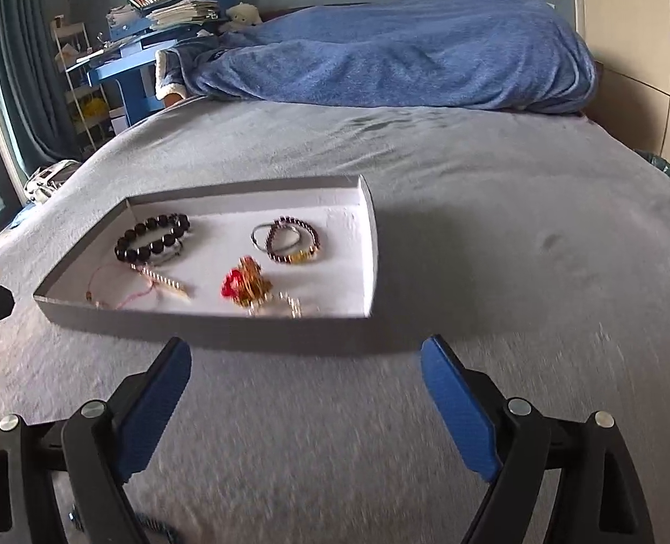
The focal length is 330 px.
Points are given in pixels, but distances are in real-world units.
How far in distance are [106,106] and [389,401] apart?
2423 mm

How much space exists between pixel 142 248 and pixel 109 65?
5.276 ft

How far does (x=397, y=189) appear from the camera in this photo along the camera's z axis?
0.385m

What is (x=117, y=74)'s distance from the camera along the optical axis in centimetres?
119.8

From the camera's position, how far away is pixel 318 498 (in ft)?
0.447

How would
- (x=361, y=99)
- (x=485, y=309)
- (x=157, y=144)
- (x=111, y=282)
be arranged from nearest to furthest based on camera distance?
(x=485, y=309) → (x=111, y=282) → (x=157, y=144) → (x=361, y=99)

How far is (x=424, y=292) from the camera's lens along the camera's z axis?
0.247 meters

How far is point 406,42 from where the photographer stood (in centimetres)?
78.2

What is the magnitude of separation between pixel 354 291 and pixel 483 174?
29.4 centimetres

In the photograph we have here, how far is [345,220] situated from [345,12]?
103.4 cm

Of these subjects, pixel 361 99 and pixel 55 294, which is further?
pixel 361 99

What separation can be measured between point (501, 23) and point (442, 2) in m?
0.307

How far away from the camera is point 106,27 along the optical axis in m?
1.266

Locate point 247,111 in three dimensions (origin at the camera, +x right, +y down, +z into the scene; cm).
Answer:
(-22.7, -42.7, 78.4)

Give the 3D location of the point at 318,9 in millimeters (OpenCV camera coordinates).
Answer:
(-33, -963, 936)

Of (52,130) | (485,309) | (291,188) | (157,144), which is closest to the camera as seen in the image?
(485,309)

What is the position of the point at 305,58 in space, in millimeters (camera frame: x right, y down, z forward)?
(-75, -636, 839)

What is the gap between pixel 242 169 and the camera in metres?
0.465

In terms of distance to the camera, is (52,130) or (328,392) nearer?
(328,392)

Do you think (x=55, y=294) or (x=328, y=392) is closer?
(x=328, y=392)

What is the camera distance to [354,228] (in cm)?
31.2

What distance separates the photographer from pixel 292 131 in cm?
58.7

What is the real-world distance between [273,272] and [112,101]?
223.3 cm
